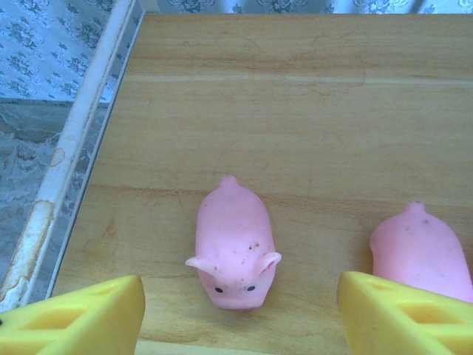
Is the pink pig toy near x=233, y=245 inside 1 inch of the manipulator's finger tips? yes
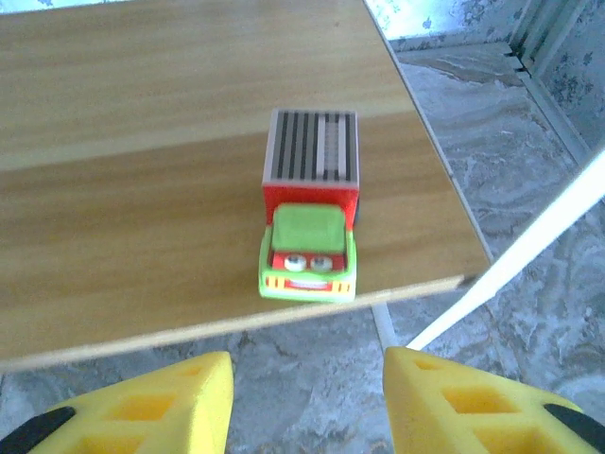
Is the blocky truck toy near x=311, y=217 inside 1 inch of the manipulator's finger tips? no
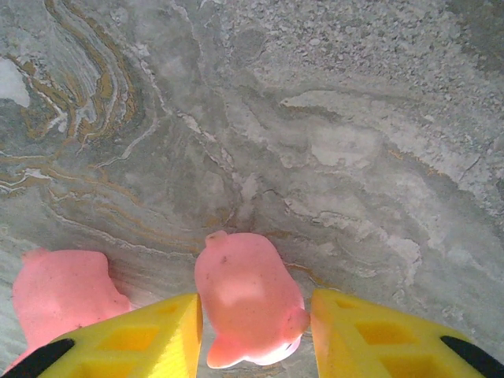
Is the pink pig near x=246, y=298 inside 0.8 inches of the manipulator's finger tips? yes
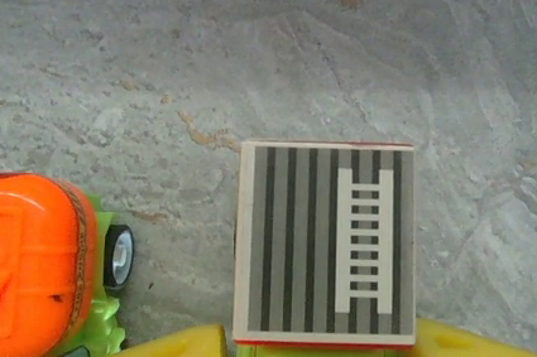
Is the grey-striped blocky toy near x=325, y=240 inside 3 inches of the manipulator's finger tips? yes
